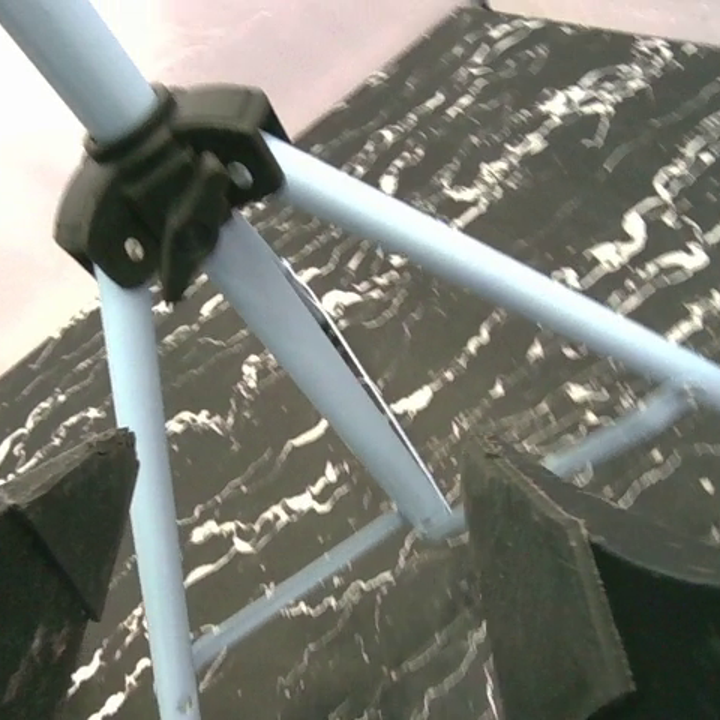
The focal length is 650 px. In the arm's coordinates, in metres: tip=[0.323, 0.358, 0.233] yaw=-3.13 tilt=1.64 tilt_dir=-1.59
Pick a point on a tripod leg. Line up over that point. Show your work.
Tripod leg: at (125, 303)
Going straight down, the gripper lands at: (519, 707)
Gap right in the picture ≈ -0.034 m
Gap up in the picture ≈ 0.036 m
Picture right, in the arm's axes = (cos(yaw), sin(yaw)) = (cos(-3.13), sin(-3.13)) = (-1.000, -0.012)
Picture up, in the arm's axes = (-sin(yaw), cos(yaw)) = (0.012, -1.000)
Move = gap right × picture right + gap up × picture up = -0.034 × (-1.000, -0.012) + 0.036 × (0.012, -1.000) = (0.034, -0.036) m
Target = tip + move = (0.323, 0.358) + (0.034, -0.036) = (0.357, 0.322) m
Length of the move = √(0.034² + (-0.036)²) = 0.050 m
Lined up before moving (within 0.02 m)? 0.050 ≥ 0.02, so no
